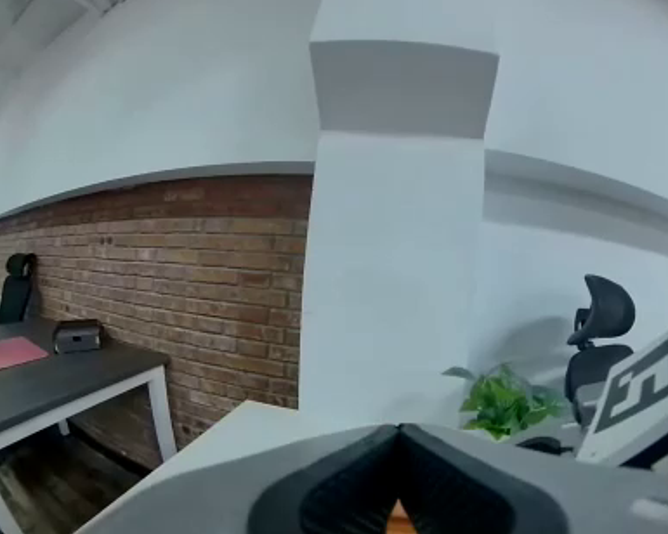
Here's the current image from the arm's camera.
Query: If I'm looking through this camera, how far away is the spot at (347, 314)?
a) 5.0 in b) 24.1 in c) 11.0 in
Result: b
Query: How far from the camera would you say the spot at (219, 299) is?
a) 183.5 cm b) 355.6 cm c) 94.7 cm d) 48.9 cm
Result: c
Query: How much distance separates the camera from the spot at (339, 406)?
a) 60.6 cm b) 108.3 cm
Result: a
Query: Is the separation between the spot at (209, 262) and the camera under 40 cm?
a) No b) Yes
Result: a
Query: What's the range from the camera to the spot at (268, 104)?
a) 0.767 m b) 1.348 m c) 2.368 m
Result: a
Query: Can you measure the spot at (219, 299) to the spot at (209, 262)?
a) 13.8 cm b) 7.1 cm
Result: a
